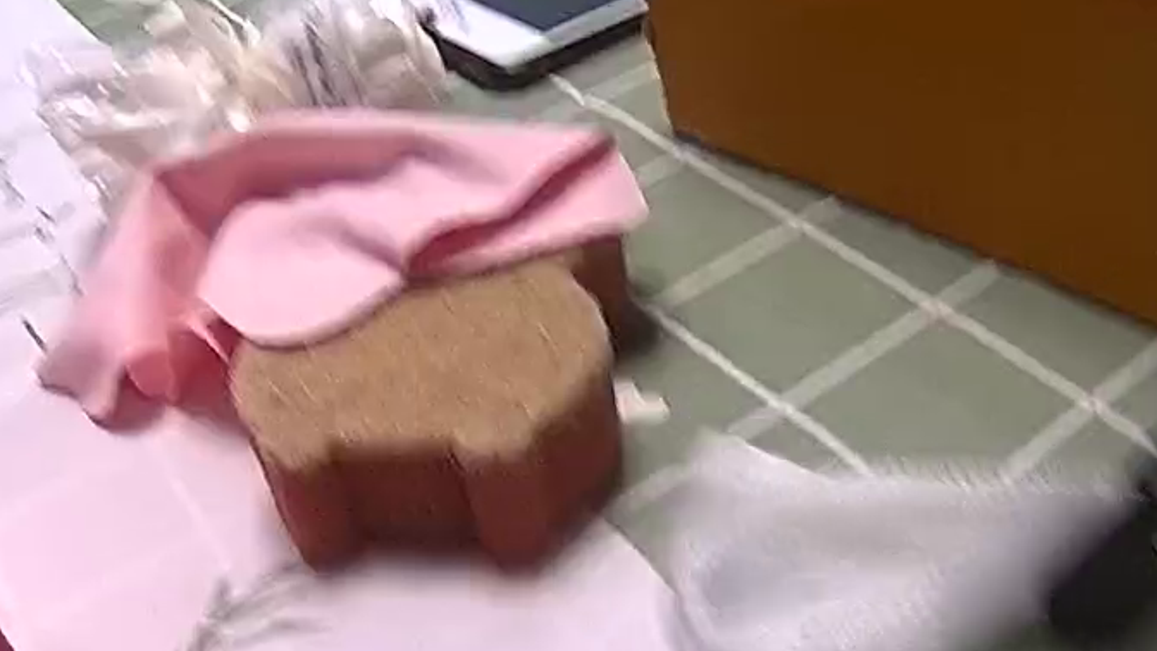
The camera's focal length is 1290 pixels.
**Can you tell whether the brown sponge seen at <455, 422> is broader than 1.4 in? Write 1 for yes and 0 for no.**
1

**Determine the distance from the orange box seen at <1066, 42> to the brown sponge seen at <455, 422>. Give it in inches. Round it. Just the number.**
6

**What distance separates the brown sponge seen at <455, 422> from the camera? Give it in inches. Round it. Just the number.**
9

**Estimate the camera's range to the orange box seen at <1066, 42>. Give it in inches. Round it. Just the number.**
10

